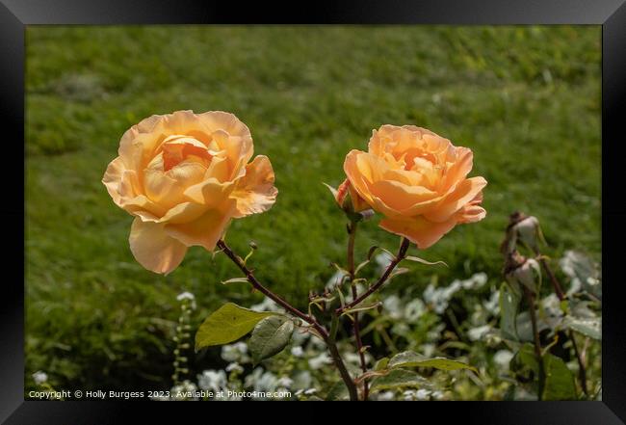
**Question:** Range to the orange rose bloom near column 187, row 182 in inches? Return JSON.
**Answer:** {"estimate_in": 28.3}

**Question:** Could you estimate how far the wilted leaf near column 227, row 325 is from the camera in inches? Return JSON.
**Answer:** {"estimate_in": 31.1}

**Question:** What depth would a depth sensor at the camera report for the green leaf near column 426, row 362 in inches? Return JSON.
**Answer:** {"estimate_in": 31.4}

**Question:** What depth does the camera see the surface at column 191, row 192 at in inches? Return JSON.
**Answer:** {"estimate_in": 28.1}

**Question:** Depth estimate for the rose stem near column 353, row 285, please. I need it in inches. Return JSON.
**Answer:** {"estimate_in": 31.4}

